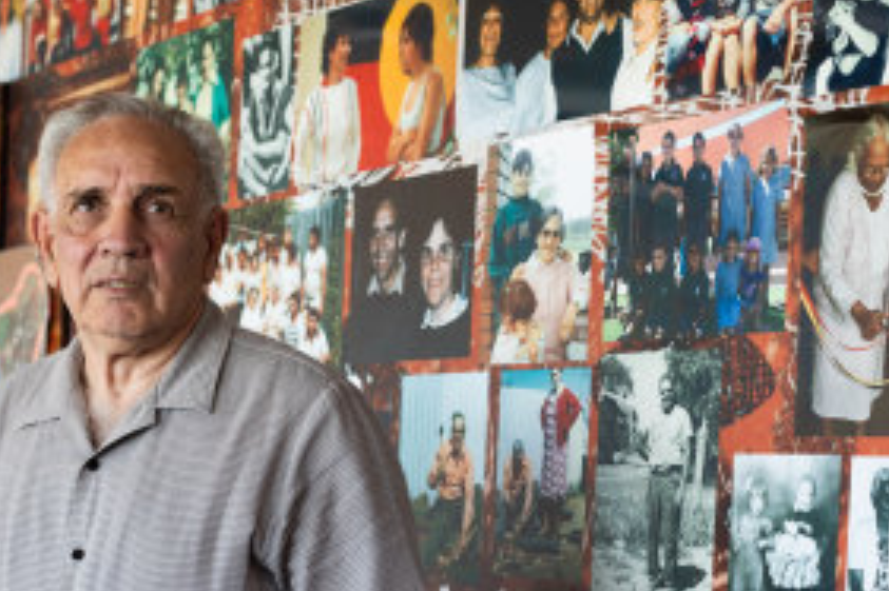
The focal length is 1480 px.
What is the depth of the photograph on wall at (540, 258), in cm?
175.4
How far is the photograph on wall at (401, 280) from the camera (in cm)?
193.1
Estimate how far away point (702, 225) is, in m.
1.576
